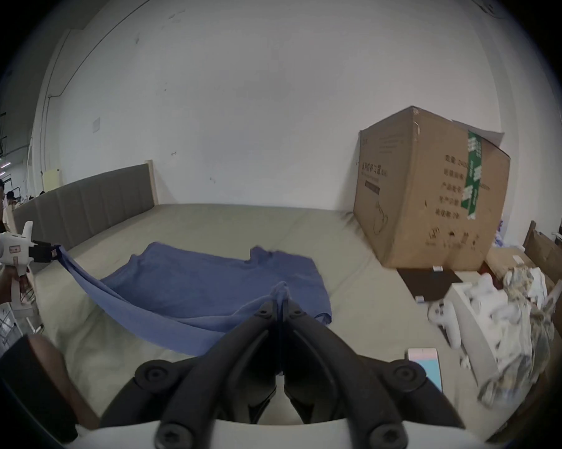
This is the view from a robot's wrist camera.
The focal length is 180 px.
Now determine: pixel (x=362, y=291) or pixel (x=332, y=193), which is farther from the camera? pixel (x=332, y=193)
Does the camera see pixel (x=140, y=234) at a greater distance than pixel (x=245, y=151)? no
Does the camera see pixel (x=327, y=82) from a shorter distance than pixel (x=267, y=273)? no
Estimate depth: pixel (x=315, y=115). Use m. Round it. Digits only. 0.89
